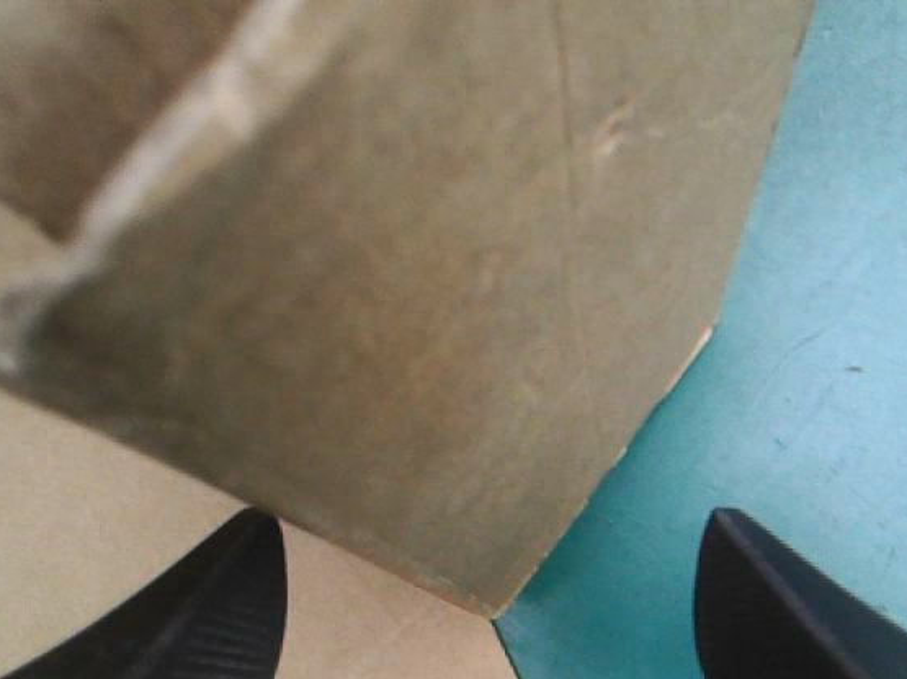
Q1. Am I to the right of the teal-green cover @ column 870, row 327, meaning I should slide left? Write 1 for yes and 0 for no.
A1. 0

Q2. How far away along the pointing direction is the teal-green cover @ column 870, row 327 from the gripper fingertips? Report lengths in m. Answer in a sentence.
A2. Only counting the approach direction, the teal-green cover @ column 870, row 327 is forward of the fingertip plane by 0.101 m.

